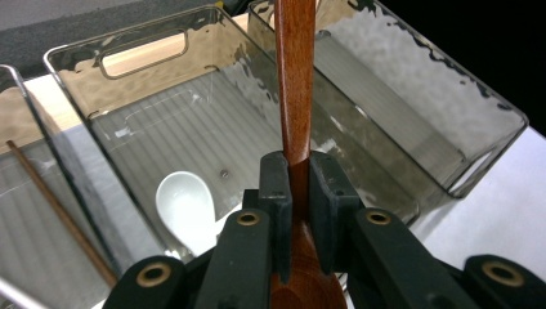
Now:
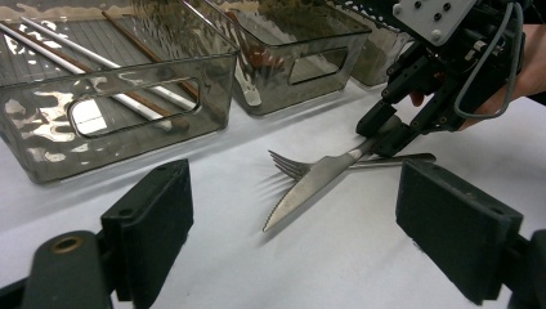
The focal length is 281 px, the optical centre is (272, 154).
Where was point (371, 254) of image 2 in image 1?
out of view
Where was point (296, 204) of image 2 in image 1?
out of view
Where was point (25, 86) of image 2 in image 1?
out of view
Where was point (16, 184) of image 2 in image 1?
out of view
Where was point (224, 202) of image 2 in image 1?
out of view
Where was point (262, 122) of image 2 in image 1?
out of view
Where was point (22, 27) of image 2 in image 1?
out of view
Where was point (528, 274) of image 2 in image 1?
on the gripper
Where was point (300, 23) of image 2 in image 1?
hidden
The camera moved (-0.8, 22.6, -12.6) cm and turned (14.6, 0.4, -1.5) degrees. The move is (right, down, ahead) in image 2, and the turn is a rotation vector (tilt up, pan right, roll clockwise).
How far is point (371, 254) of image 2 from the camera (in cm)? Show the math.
Match in image 1: out of view, so can't triangulate
Depth by eye ≈ 20.0 cm
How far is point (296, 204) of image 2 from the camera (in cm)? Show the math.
Match in image 1: out of view, so can't triangulate
Depth by eye ≈ 20.6 cm
